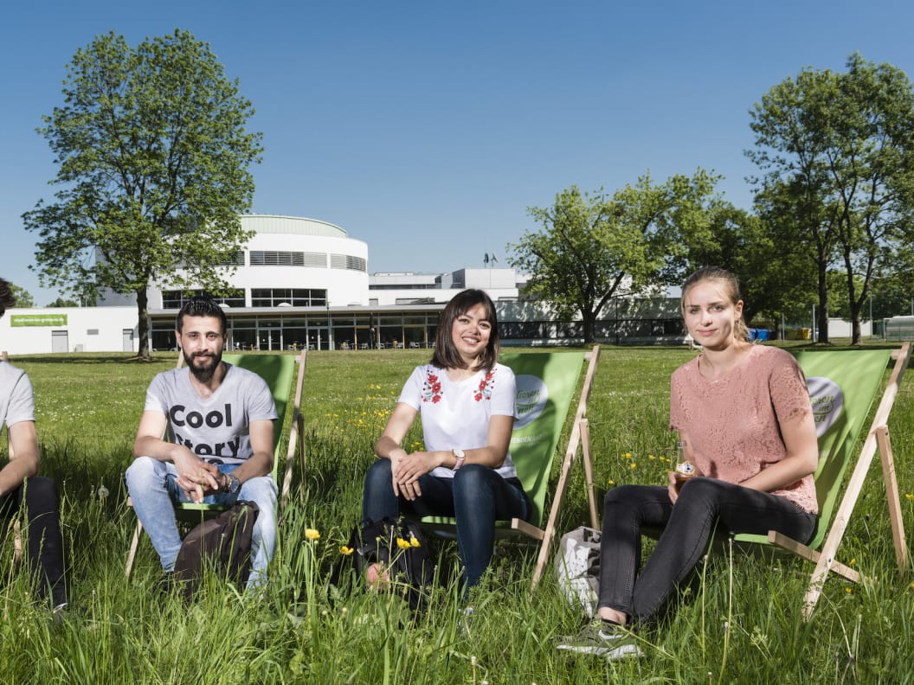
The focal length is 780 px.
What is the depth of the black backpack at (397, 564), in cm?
279.9
